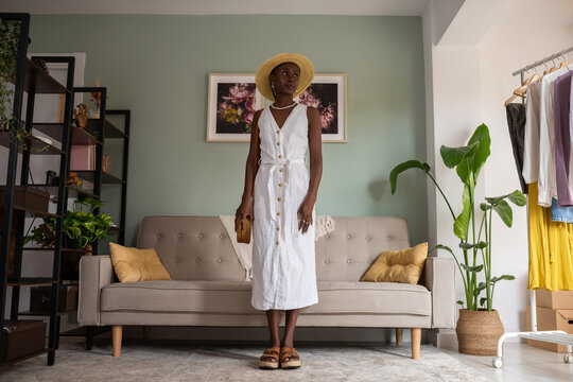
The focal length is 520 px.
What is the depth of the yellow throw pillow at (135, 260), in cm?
329.3
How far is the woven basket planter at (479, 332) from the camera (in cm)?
321.9
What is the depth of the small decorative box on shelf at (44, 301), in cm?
304.1
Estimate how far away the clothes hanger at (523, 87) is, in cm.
318.8
